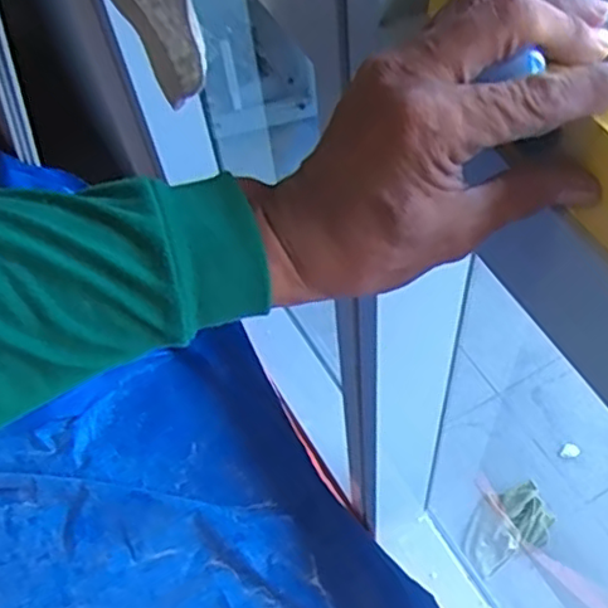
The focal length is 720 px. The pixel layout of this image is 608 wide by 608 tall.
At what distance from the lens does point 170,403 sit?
1511mm

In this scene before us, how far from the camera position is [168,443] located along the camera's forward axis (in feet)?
4.817

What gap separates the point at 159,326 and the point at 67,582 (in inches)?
46.41

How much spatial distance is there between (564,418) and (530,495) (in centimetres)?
20.1

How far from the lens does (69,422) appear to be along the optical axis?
1476mm

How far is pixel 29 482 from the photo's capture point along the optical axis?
55.33 inches

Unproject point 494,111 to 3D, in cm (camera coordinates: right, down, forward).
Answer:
(7.3, -7.2, 28.3)

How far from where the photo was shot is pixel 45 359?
29.9 centimetres

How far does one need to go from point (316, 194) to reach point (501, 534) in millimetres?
1158

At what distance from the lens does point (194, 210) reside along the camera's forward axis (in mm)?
315

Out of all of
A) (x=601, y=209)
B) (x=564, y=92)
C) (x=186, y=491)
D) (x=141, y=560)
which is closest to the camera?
(x=564, y=92)

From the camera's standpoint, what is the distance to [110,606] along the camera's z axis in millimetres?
1273

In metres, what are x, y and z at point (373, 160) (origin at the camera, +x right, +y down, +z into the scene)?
(0.028, -0.055, 0.294)

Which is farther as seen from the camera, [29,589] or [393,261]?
[29,589]

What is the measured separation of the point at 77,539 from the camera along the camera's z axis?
134.9cm

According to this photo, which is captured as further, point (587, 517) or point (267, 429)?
point (267, 429)

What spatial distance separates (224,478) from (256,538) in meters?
0.190

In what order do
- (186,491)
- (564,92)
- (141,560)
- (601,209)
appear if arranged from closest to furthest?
(564,92) < (601,209) < (141,560) < (186,491)

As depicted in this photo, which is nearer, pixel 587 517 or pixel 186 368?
pixel 587 517

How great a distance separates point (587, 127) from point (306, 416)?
1060 millimetres

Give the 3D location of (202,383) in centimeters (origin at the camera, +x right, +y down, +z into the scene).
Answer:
(-20.9, 17.0, 152.4)

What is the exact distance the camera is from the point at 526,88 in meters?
0.285
